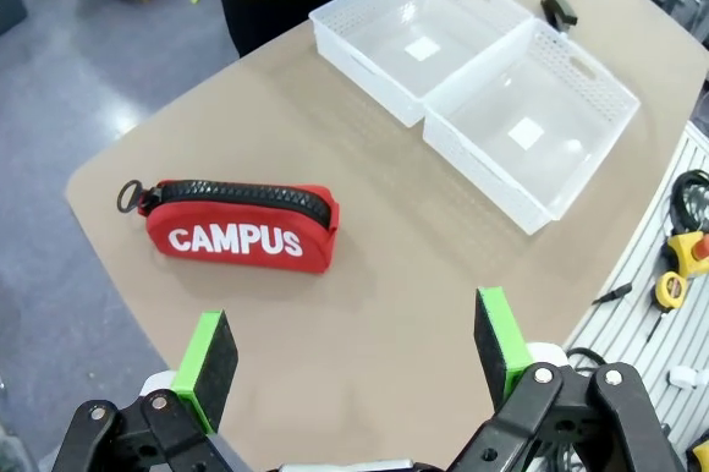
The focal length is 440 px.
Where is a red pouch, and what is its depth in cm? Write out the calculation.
Location: (273, 226)
Endpoints: (147, 220), (336, 230)
Apparent span = √((336 − 147)² + (230 − 220)²) = 189 px
Physical span ≈ 19.9 cm
Distance from the camera = focal length × physical span / apparent span = 440 × 19.9 / 189 = 46.3 cm
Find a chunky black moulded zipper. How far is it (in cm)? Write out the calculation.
Location: (302, 202)
Endpoints: (142, 194), (330, 209)
Apparent span = √((330 − 142)² + (209 − 194)²) = 189 px
Physical span ≈ 20.2 cm
Distance from the camera = focal length × physical span / apparent span = 440 × 20.2 / 189 = 47.0 cm
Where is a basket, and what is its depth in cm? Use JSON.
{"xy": [528, 120], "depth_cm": 60.4}
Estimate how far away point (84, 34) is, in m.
2.04
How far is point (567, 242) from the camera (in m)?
0.52
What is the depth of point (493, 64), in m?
0.60
